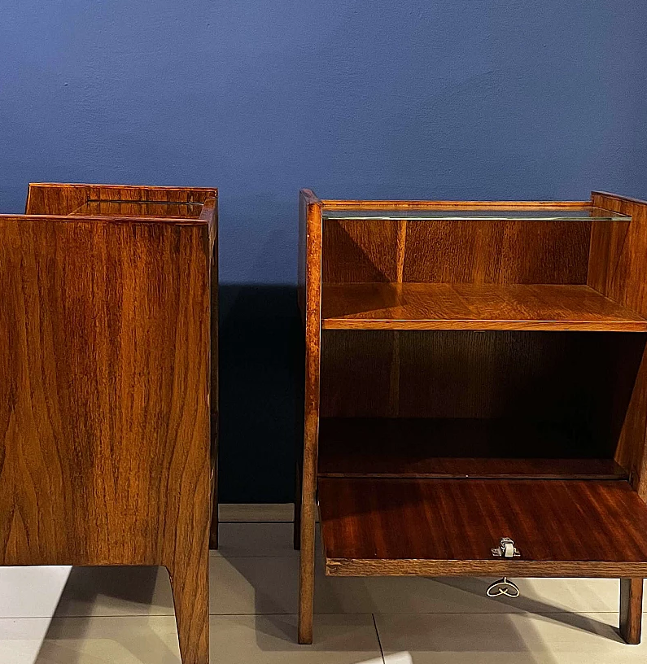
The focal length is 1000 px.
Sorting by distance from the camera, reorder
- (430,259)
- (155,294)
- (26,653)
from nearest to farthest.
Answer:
(155,294)
(26,653)
(430,259)

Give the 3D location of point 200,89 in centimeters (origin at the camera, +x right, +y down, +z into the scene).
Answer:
(-25, -49, 207)

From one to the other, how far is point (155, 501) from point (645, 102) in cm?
135

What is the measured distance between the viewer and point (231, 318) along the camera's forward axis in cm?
216

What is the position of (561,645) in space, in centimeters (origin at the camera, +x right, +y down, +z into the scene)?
(41, 54, 169)

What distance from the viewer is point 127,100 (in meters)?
2.06

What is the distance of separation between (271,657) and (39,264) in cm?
75

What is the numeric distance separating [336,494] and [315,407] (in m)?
0.16

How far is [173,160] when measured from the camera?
2.09 metres

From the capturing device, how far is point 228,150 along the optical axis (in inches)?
82.5

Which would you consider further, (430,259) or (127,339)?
(430,259)

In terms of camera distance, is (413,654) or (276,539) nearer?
(413,654)

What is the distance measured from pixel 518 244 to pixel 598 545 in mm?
679

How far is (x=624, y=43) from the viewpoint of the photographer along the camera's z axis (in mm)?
2096

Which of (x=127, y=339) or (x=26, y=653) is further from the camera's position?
(x=26, y=653)

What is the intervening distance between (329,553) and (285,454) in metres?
0.79

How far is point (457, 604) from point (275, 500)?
0.55 meters

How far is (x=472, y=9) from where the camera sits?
2.07 metres

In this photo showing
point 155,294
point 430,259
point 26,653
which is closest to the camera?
point 155,294

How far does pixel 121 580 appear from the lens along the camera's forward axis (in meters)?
1.90

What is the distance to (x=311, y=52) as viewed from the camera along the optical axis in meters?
2.07

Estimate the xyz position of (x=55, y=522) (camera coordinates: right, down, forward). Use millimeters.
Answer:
(-386, 275, 1414)

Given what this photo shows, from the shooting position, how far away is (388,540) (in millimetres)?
1480
